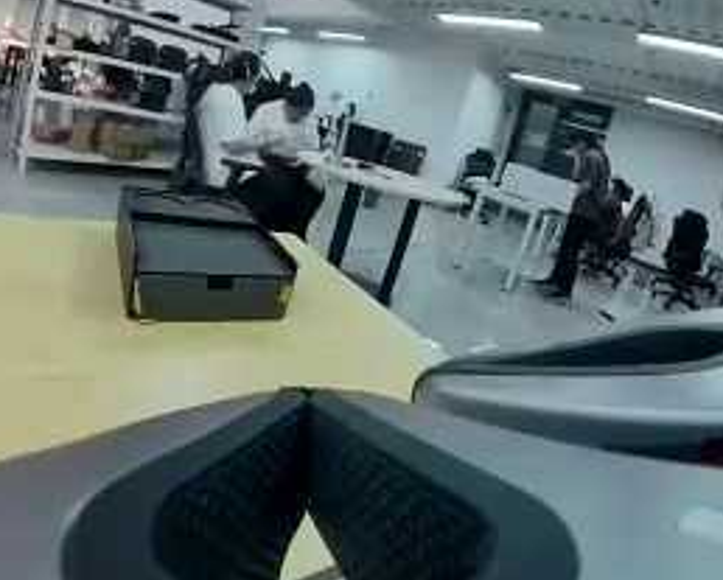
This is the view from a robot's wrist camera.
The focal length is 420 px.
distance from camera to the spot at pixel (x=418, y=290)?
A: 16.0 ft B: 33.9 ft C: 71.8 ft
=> A
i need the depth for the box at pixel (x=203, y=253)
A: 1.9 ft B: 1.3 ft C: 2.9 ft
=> C
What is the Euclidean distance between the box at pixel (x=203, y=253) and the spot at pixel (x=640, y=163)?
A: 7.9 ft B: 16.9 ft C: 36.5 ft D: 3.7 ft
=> C
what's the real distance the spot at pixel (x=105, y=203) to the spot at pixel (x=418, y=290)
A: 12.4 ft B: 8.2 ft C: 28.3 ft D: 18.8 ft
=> A
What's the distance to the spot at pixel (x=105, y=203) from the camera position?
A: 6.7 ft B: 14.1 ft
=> B
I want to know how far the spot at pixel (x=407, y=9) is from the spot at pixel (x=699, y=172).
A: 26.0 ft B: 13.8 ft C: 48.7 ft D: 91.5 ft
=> A
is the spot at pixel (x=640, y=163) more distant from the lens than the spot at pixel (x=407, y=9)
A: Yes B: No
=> A
